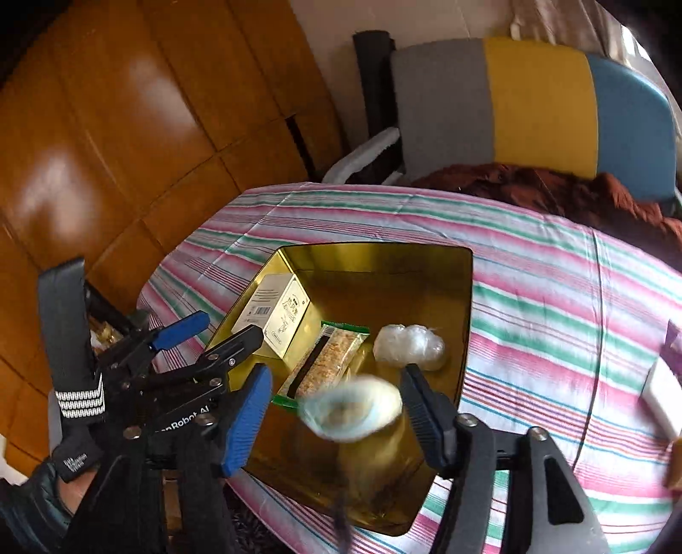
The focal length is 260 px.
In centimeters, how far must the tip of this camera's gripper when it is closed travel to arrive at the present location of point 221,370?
7.3

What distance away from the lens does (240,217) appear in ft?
2.26

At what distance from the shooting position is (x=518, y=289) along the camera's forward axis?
26.0cm

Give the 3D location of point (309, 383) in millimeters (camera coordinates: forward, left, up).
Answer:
(251, 25, -86)

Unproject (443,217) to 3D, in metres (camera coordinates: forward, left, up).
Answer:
(0.387, -0.177, 0.130)

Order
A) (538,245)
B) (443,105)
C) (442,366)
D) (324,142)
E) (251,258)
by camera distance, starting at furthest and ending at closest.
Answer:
(324,142) → (443,105) → (251,258) → (538,245) → (442,366)

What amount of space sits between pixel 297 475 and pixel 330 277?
0.27 metres

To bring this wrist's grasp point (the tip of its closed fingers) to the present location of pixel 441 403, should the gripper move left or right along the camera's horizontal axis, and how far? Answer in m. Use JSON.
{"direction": "right", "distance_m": 0.038}

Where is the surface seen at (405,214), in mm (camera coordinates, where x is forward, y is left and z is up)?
(426, -121, 142)

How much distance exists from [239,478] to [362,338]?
0.21m

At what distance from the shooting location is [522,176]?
46.1cm

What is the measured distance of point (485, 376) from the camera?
21.6cm

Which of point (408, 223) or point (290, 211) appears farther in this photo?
point (290, 211)

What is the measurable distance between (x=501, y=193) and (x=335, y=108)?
1166mm

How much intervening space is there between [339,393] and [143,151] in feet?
3.17

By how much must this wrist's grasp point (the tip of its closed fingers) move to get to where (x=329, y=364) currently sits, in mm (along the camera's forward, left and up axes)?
(133, 7, -32)

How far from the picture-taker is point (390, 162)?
0.99 metres

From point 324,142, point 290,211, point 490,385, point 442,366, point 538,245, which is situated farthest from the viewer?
point 324,142

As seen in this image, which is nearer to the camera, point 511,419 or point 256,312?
point 511,419

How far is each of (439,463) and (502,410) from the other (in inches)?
7.18

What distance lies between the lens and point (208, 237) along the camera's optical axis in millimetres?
684

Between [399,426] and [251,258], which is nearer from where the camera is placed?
[399,426]

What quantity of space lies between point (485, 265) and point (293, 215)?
1.381ft

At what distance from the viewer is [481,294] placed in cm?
27.5

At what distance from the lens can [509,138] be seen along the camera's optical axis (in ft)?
1.98

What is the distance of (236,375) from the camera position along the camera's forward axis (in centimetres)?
31.3

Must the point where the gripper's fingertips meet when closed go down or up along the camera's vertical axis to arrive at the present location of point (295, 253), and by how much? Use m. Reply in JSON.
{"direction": "up", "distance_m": 0.102}
